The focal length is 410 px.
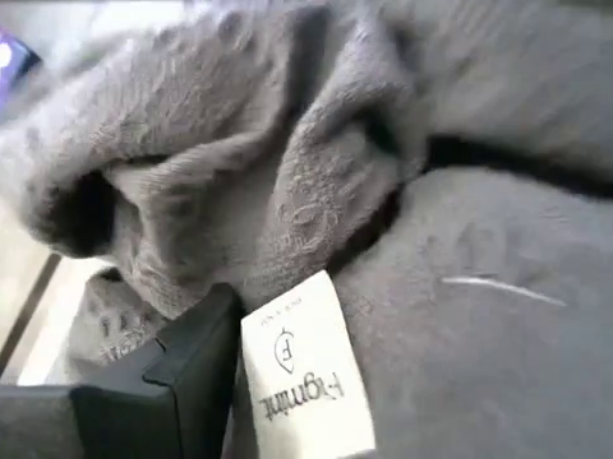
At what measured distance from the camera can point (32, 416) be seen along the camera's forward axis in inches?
1.31

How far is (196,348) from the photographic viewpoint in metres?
0.067

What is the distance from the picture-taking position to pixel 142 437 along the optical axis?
0.150 feet

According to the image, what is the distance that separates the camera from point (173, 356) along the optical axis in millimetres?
65

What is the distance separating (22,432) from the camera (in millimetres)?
34

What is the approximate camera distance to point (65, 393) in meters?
0.033

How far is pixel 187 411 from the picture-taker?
61 millimetres

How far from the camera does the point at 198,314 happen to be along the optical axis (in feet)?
0.272

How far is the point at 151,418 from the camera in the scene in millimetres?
48
